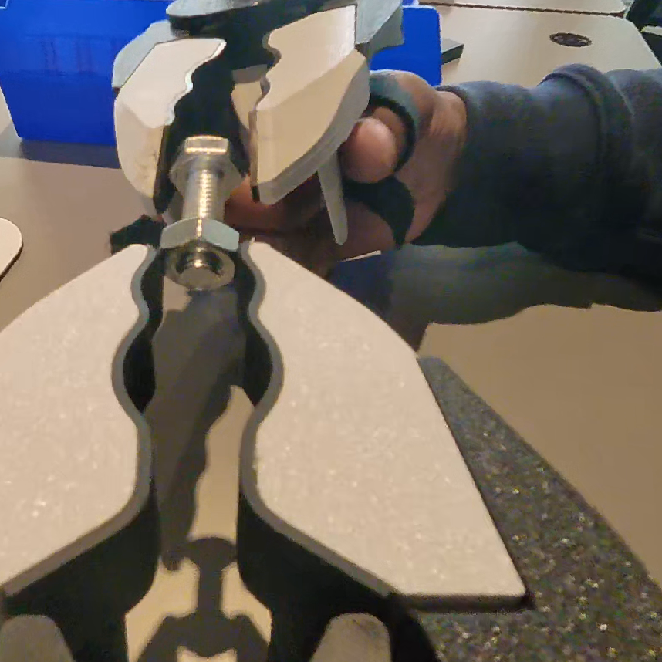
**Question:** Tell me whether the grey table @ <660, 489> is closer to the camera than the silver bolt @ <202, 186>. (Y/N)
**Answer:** N

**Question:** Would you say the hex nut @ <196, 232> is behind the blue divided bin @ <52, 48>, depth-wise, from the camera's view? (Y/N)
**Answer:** N

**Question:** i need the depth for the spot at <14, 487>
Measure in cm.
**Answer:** about 6.7 cm

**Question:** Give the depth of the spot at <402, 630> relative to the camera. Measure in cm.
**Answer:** about 6.6 cm

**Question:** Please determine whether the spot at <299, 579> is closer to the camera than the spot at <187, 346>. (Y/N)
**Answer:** Y

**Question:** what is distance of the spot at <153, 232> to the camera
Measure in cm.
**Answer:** about 33.6 cm

